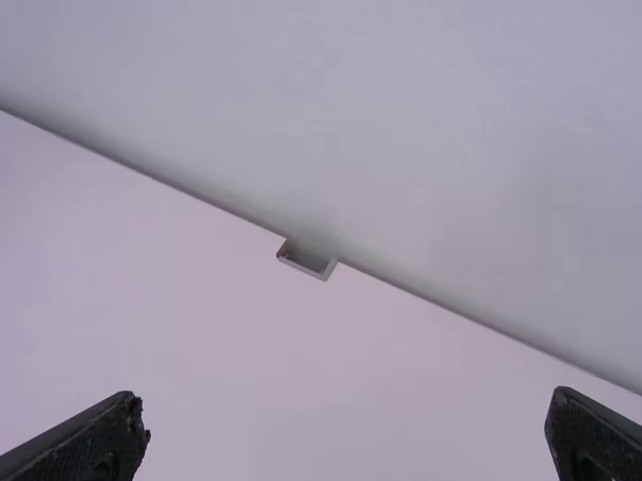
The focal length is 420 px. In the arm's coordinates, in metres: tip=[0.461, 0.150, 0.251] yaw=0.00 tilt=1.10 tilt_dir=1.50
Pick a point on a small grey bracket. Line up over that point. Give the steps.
Small grey bracket: at (313, 265)
Spot straight below the gripper: below the image
Error right in the image ≈ -0.001 m
Error up in the image ≈ 0.259 m
Image right, in the arm's axes = (cos(yaw), sin(yaw)) = (cos(0.00), sin(0.00)) = (1.000, 0.000)
Image up, in the arm's axes = (-sin(yaw), cos(yaw)) = (0.000, 1.000)
Move = error right × image right + error up × image up = -0.001 × (1.000, 0.000) + 0.259 × (0.000, 1.000) = (-0.001, 0.259) m
Target = tip + move = (0.461, 0.150) + (-0.001, 0.259) = (0.460, 0.409) m
Length of the move = √((-0.001)² + 0.259²) = 0.259 m
Already lined up (within 0.02 m)? 0.259 ≥ 0.02, so no
